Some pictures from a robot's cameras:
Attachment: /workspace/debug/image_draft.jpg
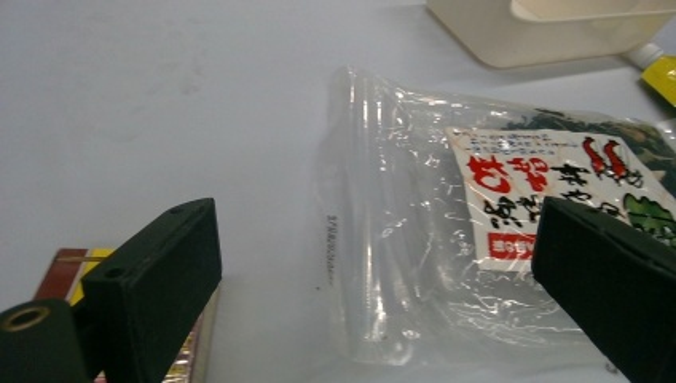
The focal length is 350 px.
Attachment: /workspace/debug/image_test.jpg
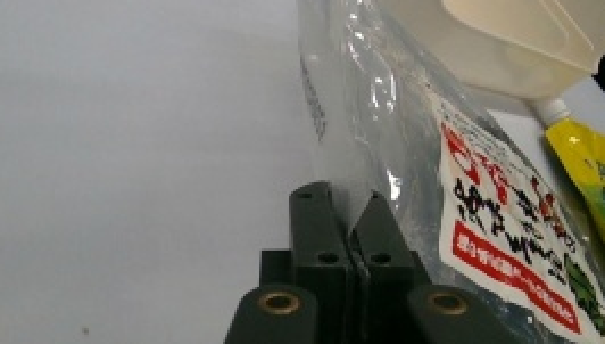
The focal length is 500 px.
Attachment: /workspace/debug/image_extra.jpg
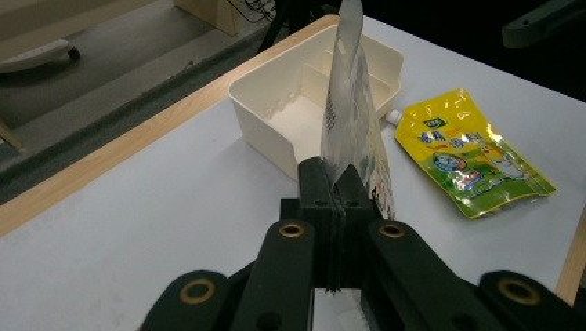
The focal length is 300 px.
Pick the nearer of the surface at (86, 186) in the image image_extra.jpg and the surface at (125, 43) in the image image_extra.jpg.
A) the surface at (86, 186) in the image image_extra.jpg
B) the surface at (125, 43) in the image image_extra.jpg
A
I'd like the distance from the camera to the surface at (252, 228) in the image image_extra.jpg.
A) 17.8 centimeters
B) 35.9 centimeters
B
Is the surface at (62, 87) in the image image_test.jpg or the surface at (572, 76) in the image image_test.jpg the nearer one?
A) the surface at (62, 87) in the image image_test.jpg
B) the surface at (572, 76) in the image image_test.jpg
A
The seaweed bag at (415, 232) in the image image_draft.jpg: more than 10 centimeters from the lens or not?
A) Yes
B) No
A
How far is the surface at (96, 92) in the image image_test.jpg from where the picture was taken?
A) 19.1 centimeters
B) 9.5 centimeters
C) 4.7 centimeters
A
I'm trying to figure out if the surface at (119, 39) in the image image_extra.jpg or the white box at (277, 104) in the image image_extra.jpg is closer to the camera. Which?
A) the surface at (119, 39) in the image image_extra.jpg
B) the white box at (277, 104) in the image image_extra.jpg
B
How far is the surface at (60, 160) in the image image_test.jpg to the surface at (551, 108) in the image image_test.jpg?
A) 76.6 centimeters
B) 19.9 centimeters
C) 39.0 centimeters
C
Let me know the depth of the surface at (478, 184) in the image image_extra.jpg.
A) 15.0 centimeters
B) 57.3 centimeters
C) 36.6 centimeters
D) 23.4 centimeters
C
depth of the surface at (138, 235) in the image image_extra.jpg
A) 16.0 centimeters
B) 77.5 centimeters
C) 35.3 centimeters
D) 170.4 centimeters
C
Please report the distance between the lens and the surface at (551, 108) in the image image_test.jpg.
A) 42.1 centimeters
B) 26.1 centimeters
A
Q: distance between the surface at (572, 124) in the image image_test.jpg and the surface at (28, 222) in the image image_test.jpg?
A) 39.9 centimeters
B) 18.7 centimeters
A
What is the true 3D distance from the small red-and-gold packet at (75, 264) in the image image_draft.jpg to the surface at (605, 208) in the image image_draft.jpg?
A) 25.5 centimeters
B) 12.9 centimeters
A
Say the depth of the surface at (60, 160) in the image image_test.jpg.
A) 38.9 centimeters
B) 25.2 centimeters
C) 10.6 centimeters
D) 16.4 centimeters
D
